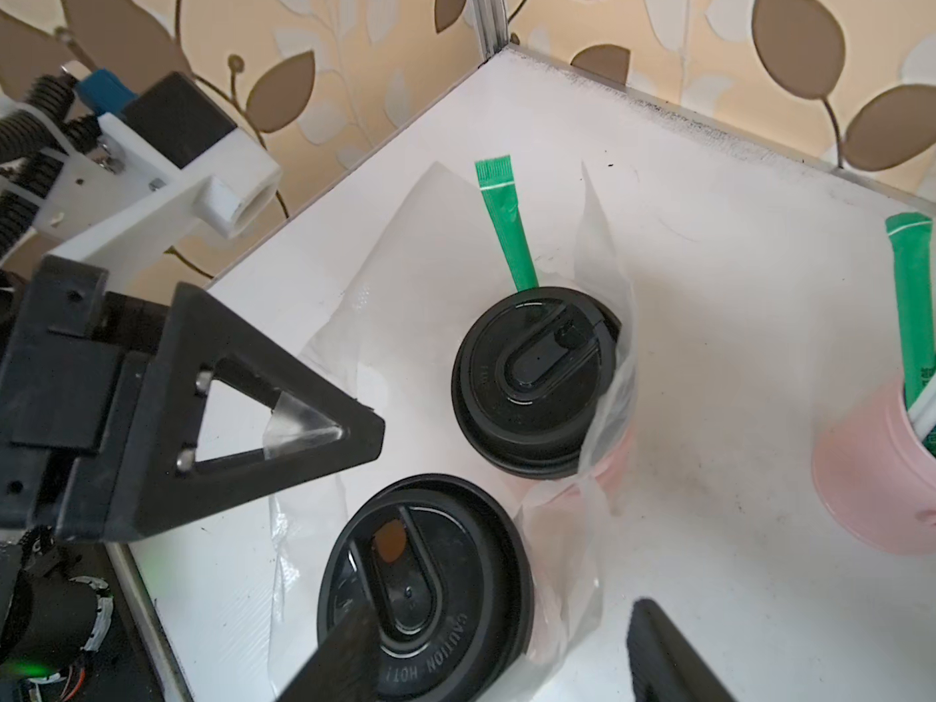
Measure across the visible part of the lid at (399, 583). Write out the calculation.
Real size ≈ 7.9 cm
Edges: (345, 528), (494, 679)
Apparent size = √((494 - 345)² + (679 - 528)²) = 212 px
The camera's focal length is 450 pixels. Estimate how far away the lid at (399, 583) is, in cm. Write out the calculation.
Depth = focal length × real size / apparent size = 450 × 7.9 / 212 = 16.8 cm
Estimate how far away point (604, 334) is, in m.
0.202
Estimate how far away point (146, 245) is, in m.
0.162
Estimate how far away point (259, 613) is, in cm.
35.4
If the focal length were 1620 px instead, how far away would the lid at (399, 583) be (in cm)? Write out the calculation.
Depth = focal length × real size / apparent size = 1620 × 7.9 / 212 = 60.4 cm
